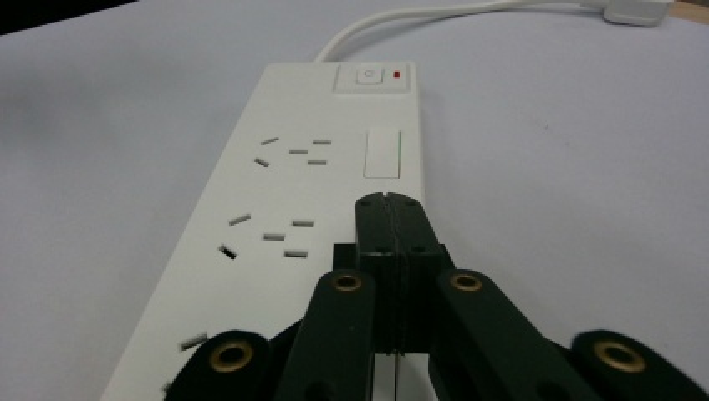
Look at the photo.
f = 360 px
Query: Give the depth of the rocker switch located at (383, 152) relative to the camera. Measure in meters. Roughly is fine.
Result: 0.15
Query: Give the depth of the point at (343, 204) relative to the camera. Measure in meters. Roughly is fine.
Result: 0.13
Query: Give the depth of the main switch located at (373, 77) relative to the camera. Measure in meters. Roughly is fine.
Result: 0.18
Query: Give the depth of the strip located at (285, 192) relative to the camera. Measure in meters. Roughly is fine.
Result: 0.14
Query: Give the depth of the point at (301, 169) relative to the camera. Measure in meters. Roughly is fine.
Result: 0.15
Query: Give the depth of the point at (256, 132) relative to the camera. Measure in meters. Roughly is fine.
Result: 0.16
